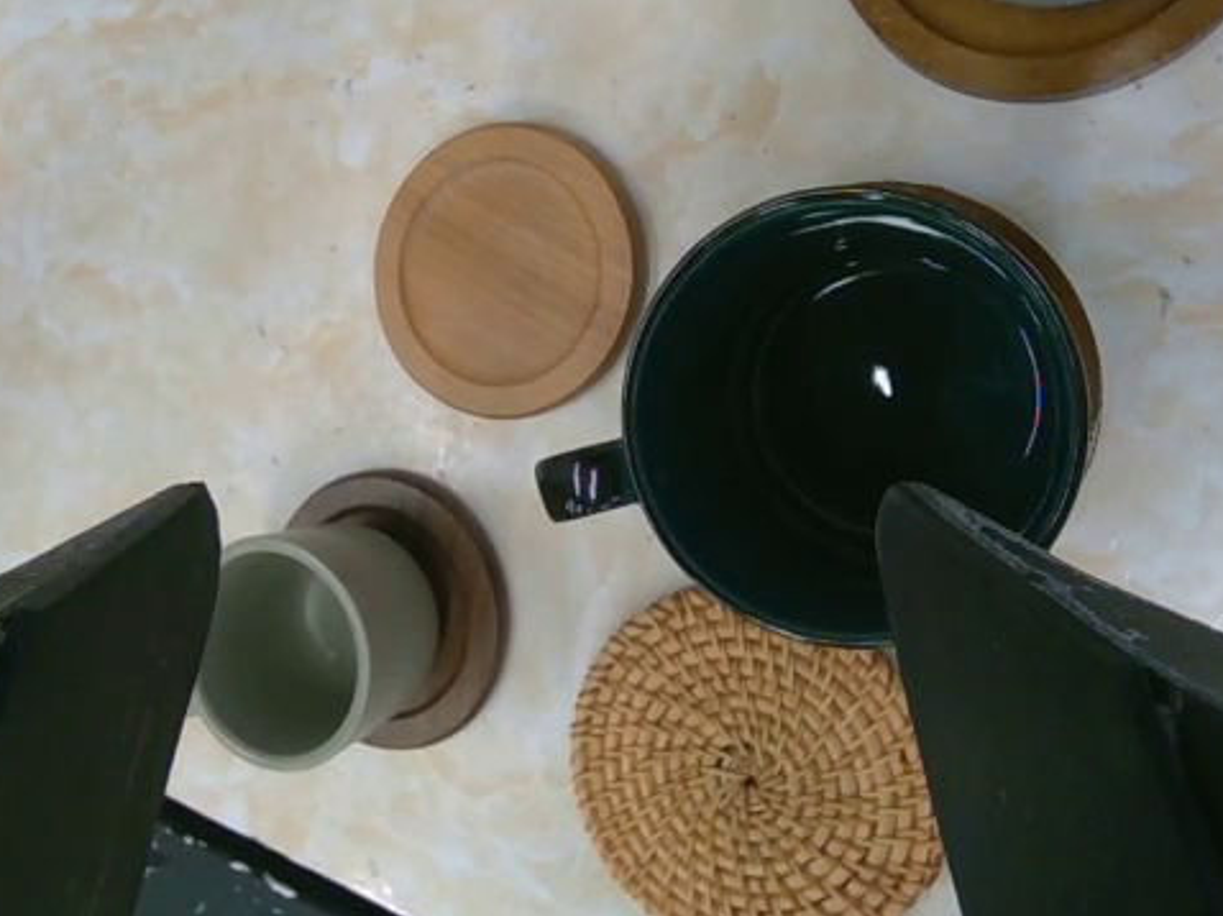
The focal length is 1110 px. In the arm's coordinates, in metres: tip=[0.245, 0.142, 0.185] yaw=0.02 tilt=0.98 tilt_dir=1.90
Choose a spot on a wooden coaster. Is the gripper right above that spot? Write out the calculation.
Wooden coaster: at (505, 267)
Going straight down, the gripper lands at: (798, 454)
Offset right in the image ≈ -0.091 m
Offset up in the image ≈ 0.054 m
Image right, in the arm's axes = (cos(yaw), sin(yaw)) = (cos(0.02), sin(0.02)) = (1.000, 0.020)
Image up, in the arm's axes = (-sin(yaw), cos(yaw)) = (-0.020, 1.000)
Move = offset right * image right + offset up * image up = -0.091 * (1.000, 0.020) + 0.054 * (-0.020, 1.000) = (-0.092, 0.052) m
Target = tip + move = (0.245, 0.142) + (-0.092, 0.052) = (0.153, 0.194) m
Distance to move = sqrt((-0.092)^2 + 0.052^2) = 0.106 m
Lined up (within 0.02 m)? 0.106 >= 0.02, so no
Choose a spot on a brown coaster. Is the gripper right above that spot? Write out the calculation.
Brown coaster: at (1017, 52)
Going straight down, the gripper lands at: (798, 454)
Offset right in the image ≈ 0.056 m
Offset up in the image ≈ 0.102 m
Image right, in the arm's axes = (cos(yaw), sin(yaw)) = (cos(0.02), sin(0.02)) = (1.000, 0.020)
Image up, in the arm's axes = (-sin(yaw), cos(yaw)) = (-0.020, 1.000)
Move = offset right * image right + offset up * image up = 0.056 * (1.000, 0.020) + 0.102 * (-0.020, 1.000) = (0.054, 0.103) m
Target = tip + move = (0.245, 0.142) + (0.054, 0.103) = (0.299, 0.245) m
Distance to move = sqrt(0.054^2 + 0.103^2) = 0.116 m
Lined up (within 0.02 m)? 0.116 >= 0.02, so no
